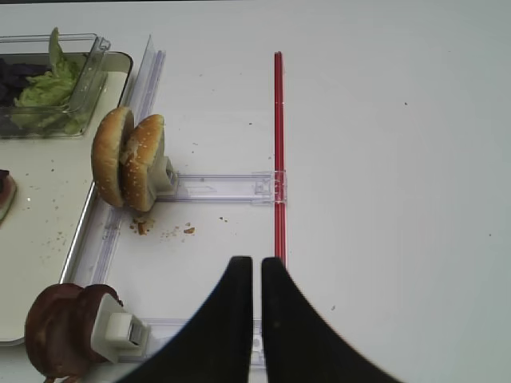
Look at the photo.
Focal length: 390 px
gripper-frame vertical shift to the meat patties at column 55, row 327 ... 12 cm down
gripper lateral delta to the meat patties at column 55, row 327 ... 13 cm to the left
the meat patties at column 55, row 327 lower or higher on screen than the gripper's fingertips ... lower
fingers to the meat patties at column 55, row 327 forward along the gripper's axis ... 10 cm
